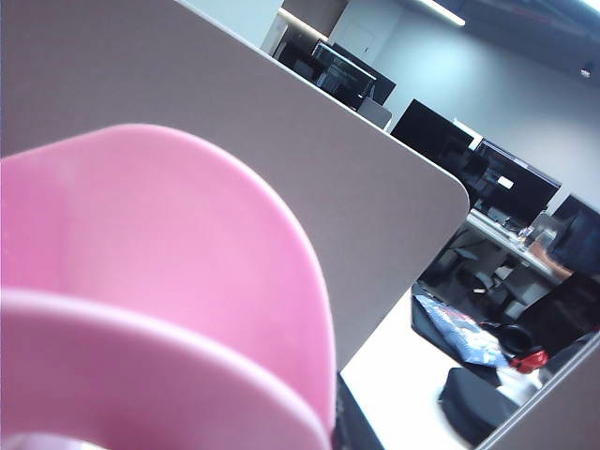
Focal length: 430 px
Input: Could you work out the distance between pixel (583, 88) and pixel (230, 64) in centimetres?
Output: roughly 540 centimeters
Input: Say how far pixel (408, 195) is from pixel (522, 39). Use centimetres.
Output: roughly 563 centimeters
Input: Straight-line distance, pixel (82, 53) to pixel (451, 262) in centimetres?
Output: roughly 276 centimeters
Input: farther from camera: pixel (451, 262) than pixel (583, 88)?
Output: nope
